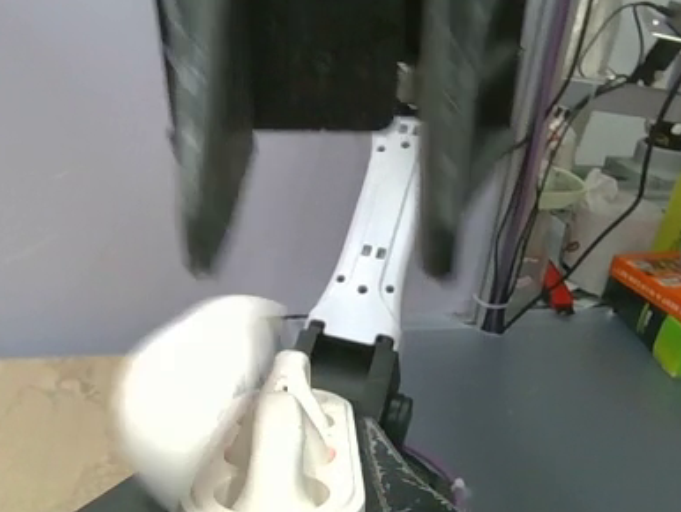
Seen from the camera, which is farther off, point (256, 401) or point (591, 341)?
point (591, 341)
